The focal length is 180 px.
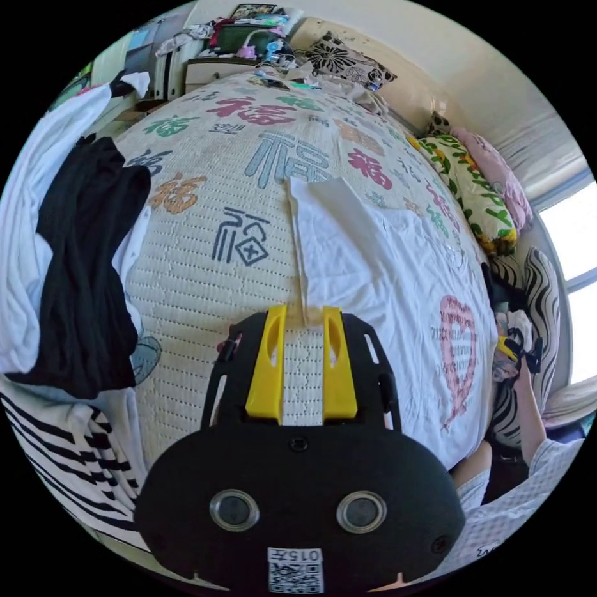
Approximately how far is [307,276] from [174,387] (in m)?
0.17

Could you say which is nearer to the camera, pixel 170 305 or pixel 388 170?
pixel 170 305

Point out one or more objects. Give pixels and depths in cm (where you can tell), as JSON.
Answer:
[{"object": "bright window", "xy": [579, 245]}, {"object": "bed", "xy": [205, 245], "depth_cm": 16.3}]

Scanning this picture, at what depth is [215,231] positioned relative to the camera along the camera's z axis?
17.0cm

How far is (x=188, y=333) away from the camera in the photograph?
14.0 cm

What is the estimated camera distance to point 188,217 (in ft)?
0.53

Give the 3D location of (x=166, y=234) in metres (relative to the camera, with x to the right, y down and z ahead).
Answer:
(-0.137, -0.066, 0.151)

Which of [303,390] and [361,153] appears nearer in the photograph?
[303,390]

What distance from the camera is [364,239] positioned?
0.807 feet

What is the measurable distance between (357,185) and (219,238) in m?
0.27

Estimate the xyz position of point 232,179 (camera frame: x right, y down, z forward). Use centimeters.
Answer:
(-8.6, -15.1, 19.2)

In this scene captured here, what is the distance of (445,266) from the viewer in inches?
13.15

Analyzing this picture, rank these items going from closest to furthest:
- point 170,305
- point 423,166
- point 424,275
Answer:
point 170,305 < point 424,275 < point 423,166

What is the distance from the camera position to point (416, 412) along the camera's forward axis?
198mm

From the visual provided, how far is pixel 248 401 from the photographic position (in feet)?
0.21

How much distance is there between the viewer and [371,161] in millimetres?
350

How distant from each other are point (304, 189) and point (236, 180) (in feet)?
0.31

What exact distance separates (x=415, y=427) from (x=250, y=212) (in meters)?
0.38
